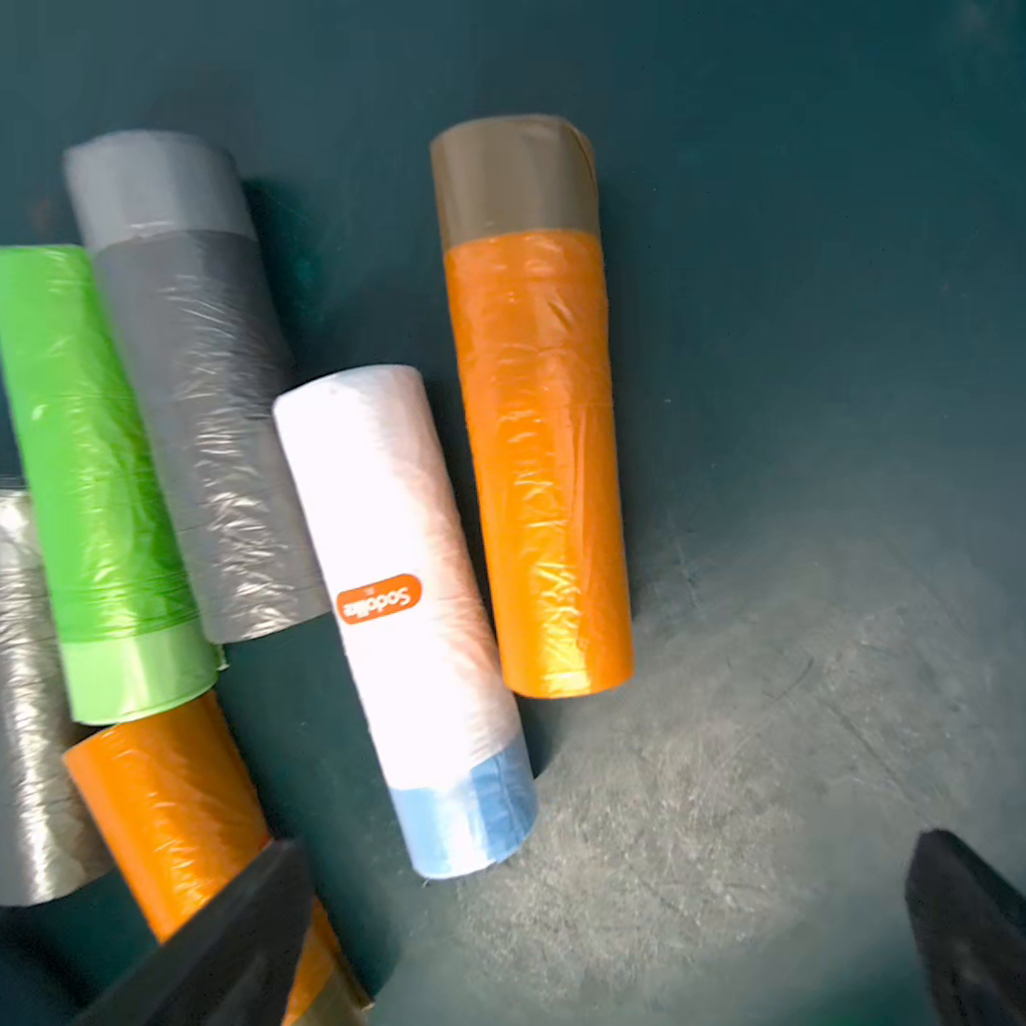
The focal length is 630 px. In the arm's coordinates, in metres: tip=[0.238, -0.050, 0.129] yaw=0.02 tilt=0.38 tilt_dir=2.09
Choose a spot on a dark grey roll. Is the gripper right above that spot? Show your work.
Dark grey roll: at (150, 184)
Going straight down, the gripper lands at: (664, 646)
Error right in the image ≈ -0.148 m
Error up in the image ≈ 0.133 m
Image right, in the arm's axes = (cos(yaw), sin(yaw)) = (cos(0.02), sin(0.02)) = (1.000, 0.020)
Image up, in the arm's axes = (-sin(yaw), cos(yaw)) = (-0.020, 1.000)
Move = error right * image right + error up * image up = -0.148 * (1.000, 0.020) + 0.133 * (-0.020, 1.000) = (-0.151, 0.130) m
New position = tip + move = (0.238, -0.050) + (-0.151, 0.130) = (0.087, 0.080) m
Distance to move = sqrt((-0.151)^2 + 0.130^2) = 0.199 m
Lined up (within 0.02 m)? 0.199 >= 0.02, so no
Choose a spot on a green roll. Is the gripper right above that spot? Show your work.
Green roll: at (138, 658)
Going straight down, the gripper lands at: (664, 646)
Error right in the image ≈ -0.174 m
Error up in the image ≈ -0.004 m
Image right, in the arm's axes = (cos(yaw), sin(yaw)) = (cos(0.02), sin(0.02)) = (1.000, 0.020)
Image up, in the arm's axes = (-sin(yaw), cos(yaw)) = (-0.020, 1.000)
Move = error right * image right + error up * image up = -0.174 * (1.000, 0.020) + (-0.004) * (-0.020, 1.000) = (-0.174, -0.007) m
New position = tip + move = (0.238, -0.050) + (-0.174, -0.007) = (0.064, -0.057) m
Distance to move = sqrt((-0.174)^2 + (-0.007)^2) = 0.174 m
Lined up (within 0.02 m)? 0.174 >= 0.02, so no
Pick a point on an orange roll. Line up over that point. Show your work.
Orange roll: at (511, 165)
Going straight down, the gripper lands at: (664, 646)
Error right in the image ≈ -0.038 m
Error up in the image ≈ 0.129 m
Image right, in the arm's axes = (cos(yaw), sin(yaw)) = (cos(0.02), sin(0.02)) = (1.000, 0.020)
Image up, in the arm's axes = (-sin(yaw), cos(yaw)) = (-0.020, 1.000)
Move = error right * image right + error up * image up = -0.038 * (1.000, 0.020) + 0.129 * (-0.020, 1.000) = (-0.041, 0.128) m
New position = tip + move = (0.238, -0.050) + (-0.041, 0.128) = (0.197, 0.078) m
Distance to move = sqrt((-0.041)^2 + 0.128^2) = 0.134 m
Lined up before moving (within 0.02 m)? 0.134 >= 0.02, so no
